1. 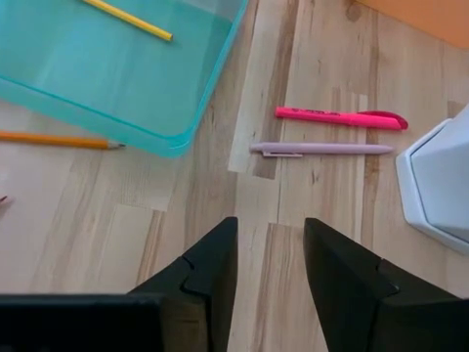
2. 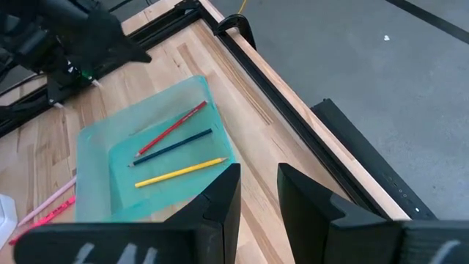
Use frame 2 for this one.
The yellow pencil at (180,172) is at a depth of 16 inches.
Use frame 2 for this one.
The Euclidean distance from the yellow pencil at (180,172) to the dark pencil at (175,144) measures 2 inches.
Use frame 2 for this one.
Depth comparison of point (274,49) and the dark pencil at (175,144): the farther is point (274,49).
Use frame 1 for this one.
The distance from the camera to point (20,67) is 12 inches.
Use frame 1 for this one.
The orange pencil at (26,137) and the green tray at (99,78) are 3 inches apart.
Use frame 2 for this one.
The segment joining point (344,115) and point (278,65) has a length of 37 inches.
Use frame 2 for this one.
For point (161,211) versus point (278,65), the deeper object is point (278,65).
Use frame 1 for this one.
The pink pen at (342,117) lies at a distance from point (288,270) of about 6 inches.
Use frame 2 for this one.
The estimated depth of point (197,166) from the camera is 16 inches.
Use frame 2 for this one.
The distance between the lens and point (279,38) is 68 inches.
